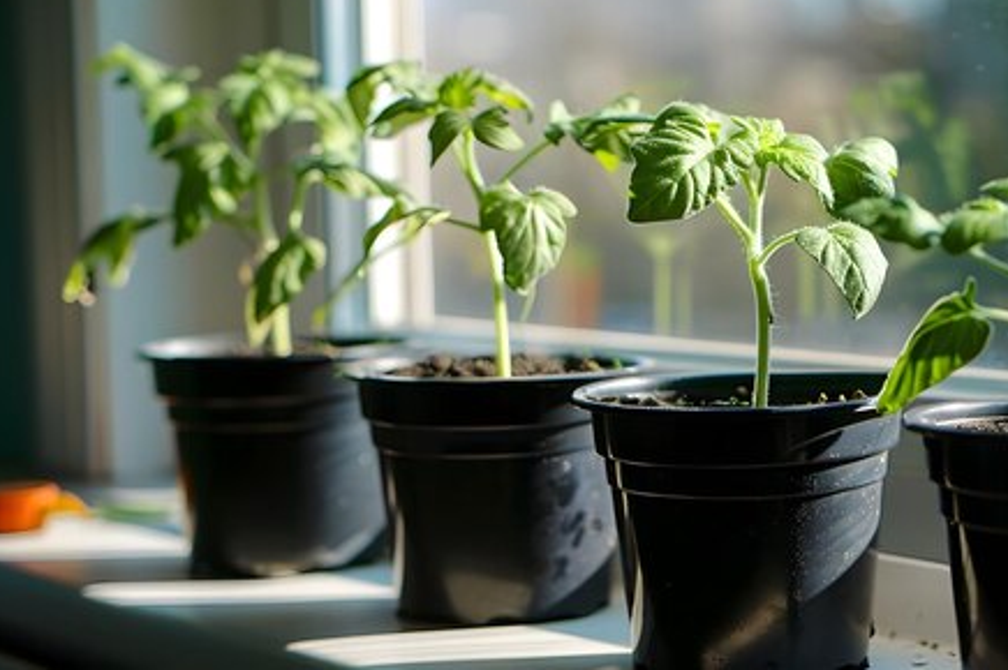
<question>Width of the black pot with ribbed rim at (493, 493) greater than 5.6 cm?</question>
<answer>yes</answer>
<question>Roughly how long would you say the green seedling leaf at (937, 347) is, in cm? Number only.</question>
<answer>4.5</answer>
<question>Say which is more distant from the camera: the green seedling leaf at (937, 347) or the black pot with ribbed rim at (493, 493).</question>
<answer>black pot with ribbed rim</answer>
